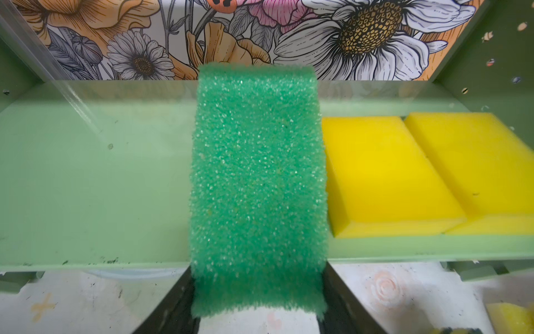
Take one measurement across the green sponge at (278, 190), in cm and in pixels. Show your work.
Actual size ≈ 6.1 cm
Edges: (191, 190), (326, 191)
Size in pixels = √((326 − 191)² + (191 − 190)²) = 135 px
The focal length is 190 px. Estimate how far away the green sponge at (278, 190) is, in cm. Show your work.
Depth = focal length × actual size ÷ size in pixels = 190 × 6.1 ÷ 135 = 8.6 cm
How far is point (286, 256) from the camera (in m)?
0.078
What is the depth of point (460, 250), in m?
0.122
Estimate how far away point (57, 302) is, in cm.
20.6
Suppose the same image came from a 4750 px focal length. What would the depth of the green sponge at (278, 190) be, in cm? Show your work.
Depth = focal length × actual size ÷ size in pixels = 4750 × 6.1 ÷ 135 = 214.6 cm
